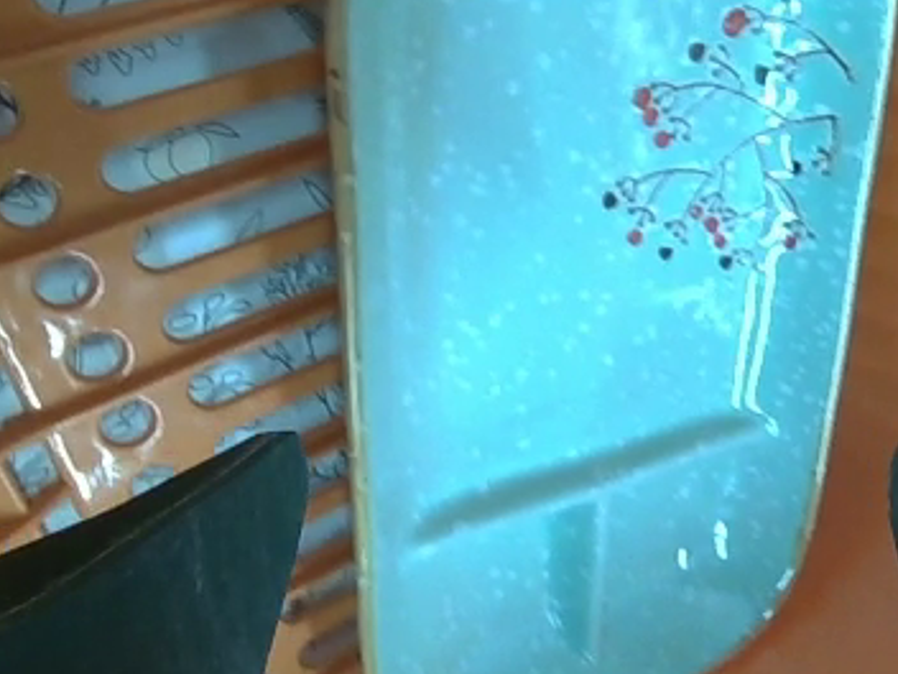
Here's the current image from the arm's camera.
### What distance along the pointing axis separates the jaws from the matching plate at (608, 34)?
That'd be 99 mm.

